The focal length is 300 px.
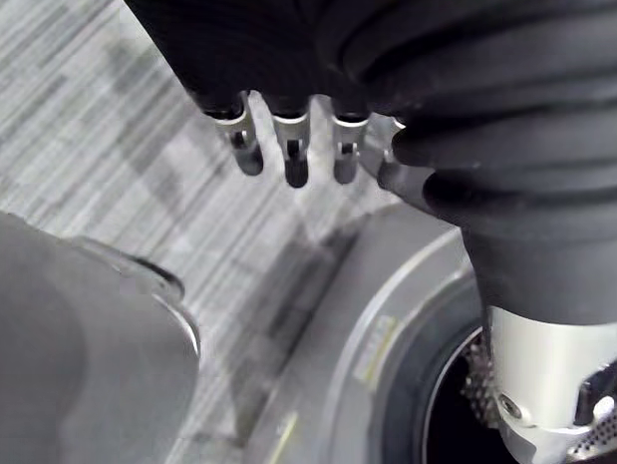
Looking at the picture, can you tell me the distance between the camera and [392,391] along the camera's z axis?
350 mm

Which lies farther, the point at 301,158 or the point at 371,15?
the point at 301,158

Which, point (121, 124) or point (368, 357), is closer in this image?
point (368, 357)

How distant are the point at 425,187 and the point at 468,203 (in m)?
0.014

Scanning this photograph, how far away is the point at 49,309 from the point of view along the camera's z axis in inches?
5.08

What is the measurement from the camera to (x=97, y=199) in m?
0.517

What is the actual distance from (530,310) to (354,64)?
0.239 feet

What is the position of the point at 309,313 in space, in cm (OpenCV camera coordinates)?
(0.2, 17.2, 62.8)

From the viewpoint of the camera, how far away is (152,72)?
0.564 m

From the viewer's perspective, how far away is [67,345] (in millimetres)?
128

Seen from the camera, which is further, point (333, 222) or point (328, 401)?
point (333, 222)

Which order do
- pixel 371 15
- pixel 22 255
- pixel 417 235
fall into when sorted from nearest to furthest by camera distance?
1. pixel 371 15
2. pixel 22 255
3. pixel 417 235

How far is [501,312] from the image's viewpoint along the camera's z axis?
0.273 feet

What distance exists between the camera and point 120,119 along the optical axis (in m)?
0.539

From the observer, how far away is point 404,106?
6.2 centimetres

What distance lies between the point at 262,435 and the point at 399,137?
1.956 feet

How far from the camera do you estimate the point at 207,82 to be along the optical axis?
94 mm

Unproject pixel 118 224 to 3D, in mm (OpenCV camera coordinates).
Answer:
(-320, -12, 524)

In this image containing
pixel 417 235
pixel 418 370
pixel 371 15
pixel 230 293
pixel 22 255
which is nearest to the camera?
pixel 371 15

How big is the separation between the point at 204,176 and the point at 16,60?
12.85 inches

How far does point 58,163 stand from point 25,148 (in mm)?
48

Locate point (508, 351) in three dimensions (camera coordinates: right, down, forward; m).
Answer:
(0.062, 0.037, 0.091)
